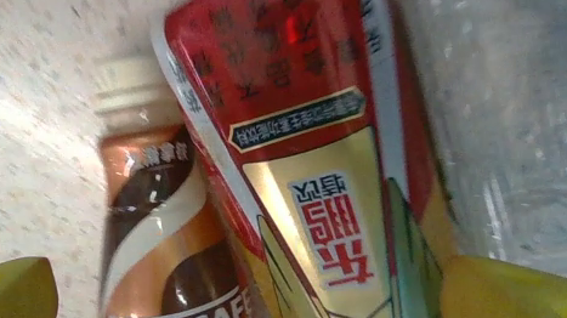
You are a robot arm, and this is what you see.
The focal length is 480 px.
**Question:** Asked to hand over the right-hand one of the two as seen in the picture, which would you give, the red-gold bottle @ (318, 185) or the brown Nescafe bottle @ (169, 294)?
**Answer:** The red-gold bottle.

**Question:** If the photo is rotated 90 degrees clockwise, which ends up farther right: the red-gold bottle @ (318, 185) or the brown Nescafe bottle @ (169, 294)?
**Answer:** The red-gold bottle.

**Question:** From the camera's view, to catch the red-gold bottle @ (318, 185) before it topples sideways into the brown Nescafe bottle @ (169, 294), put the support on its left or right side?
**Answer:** Left.

